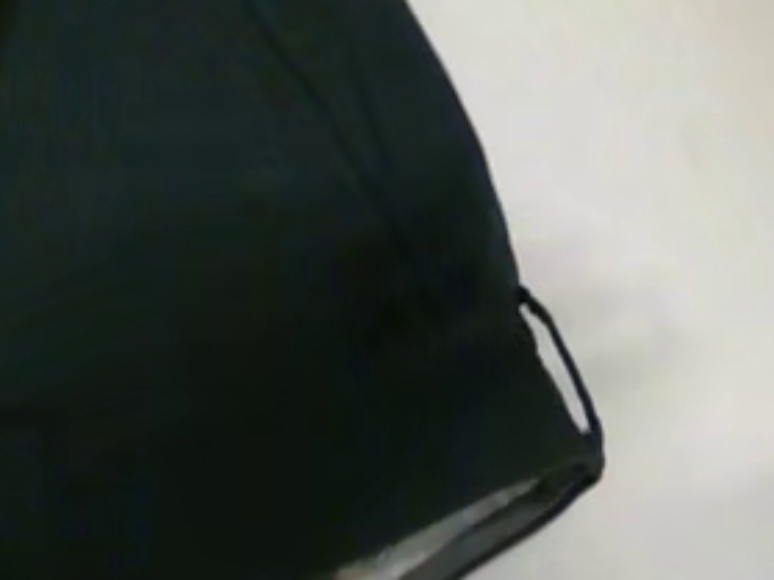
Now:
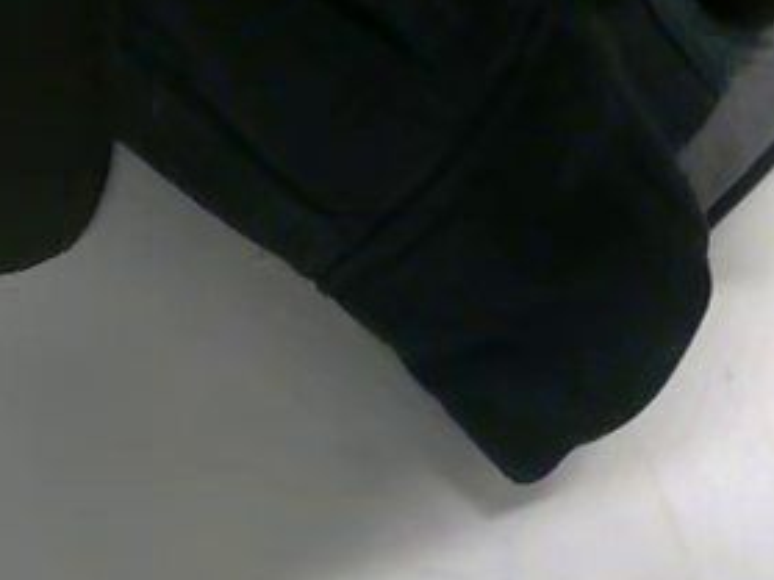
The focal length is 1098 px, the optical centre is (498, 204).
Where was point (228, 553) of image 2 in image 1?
out of view
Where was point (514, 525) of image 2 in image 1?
out of view
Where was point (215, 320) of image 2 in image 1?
out of view
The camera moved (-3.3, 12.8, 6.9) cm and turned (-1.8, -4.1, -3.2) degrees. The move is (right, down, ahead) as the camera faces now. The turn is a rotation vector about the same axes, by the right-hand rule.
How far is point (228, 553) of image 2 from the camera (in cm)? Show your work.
Same point in image 1: out of view, so can't triangulate
Depth by eye ≈ 12.5 cm
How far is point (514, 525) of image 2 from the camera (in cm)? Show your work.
Same point in image 1: out of view, so can't triangulate
Depth by eye ≈ 14.9 cm
